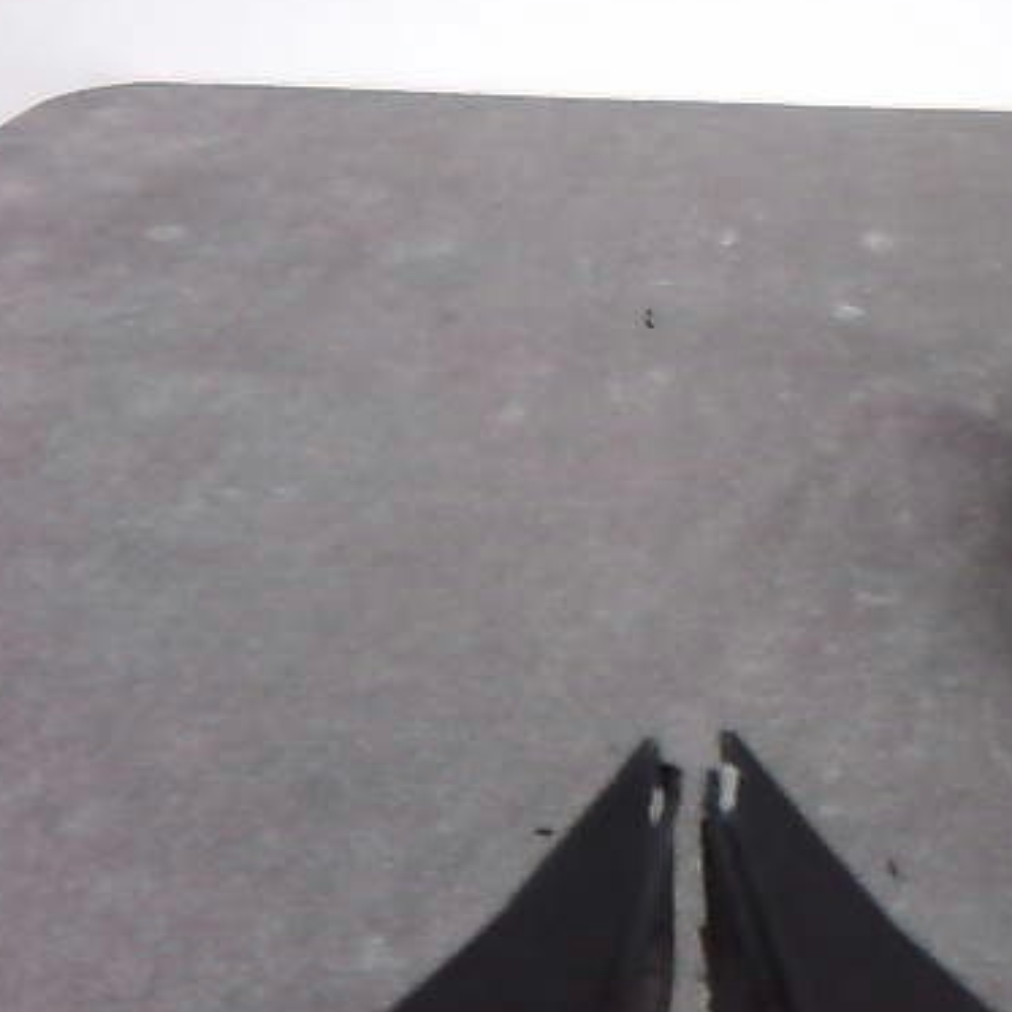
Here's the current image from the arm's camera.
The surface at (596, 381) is 0.0 in above the tabletop.
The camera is 8.1 in above the tabletop.
